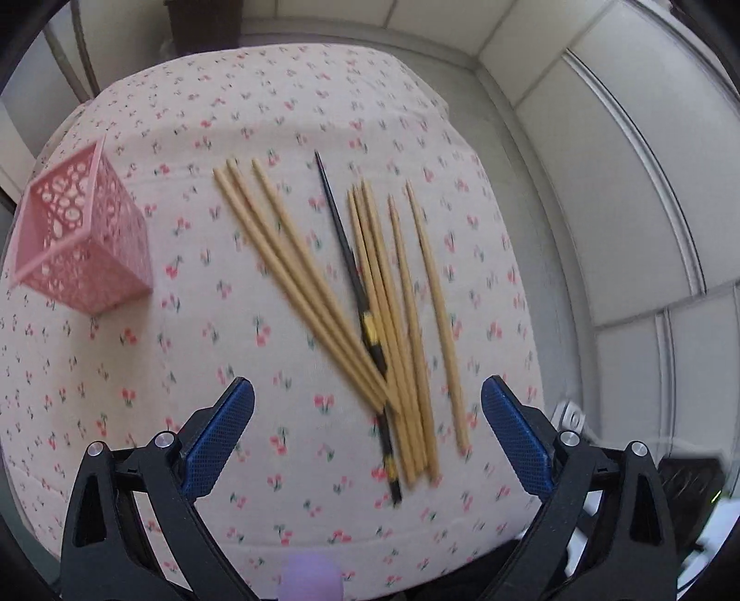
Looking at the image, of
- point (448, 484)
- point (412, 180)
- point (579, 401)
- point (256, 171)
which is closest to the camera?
point (448, 484)

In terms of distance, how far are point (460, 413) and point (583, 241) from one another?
636 mm

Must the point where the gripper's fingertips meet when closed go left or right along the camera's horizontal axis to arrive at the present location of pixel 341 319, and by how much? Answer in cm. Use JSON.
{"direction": "left", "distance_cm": 2.1}

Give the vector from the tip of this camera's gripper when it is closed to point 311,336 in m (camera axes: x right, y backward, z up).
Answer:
(-0.042, -0.069, 0.010)

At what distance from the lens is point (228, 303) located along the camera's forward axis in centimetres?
18.8

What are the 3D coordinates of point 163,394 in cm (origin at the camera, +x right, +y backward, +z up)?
(-14.8, -15.7, -6.6)

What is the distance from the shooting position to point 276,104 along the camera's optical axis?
240 millimetres

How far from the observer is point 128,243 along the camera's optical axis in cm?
13.5

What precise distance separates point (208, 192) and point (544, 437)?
27.1 cm

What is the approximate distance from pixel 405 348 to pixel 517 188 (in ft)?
2.490

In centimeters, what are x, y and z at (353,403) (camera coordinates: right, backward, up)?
(-1.2, -19.5, -7.2)

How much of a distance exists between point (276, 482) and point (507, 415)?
0.164 meters

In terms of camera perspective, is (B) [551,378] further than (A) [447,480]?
Yes

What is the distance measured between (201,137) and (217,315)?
0.602ft

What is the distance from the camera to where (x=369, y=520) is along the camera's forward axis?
0.563ft

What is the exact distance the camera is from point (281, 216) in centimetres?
21.4

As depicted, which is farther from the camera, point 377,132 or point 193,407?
point 377,132

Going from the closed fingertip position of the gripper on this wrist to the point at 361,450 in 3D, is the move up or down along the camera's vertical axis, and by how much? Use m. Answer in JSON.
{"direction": "down", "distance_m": 0.072}

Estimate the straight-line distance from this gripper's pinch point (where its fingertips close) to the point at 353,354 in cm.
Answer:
7.3

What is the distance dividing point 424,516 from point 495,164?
86.6 centimetres

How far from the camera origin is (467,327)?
0.237 metres

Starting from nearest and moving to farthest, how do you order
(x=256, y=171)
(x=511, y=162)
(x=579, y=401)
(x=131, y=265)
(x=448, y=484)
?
(x=131, y=265) < (x=448, y=484) < (x=256, y=171) < (x=579, y=401) < (x=511, y=162)

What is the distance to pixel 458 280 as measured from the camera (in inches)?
9.72

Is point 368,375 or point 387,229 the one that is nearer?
point 368,375

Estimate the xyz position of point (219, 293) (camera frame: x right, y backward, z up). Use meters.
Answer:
(-0.110, -0.188, 0.006)

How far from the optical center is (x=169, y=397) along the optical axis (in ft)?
0.517

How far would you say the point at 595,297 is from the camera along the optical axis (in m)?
0.537
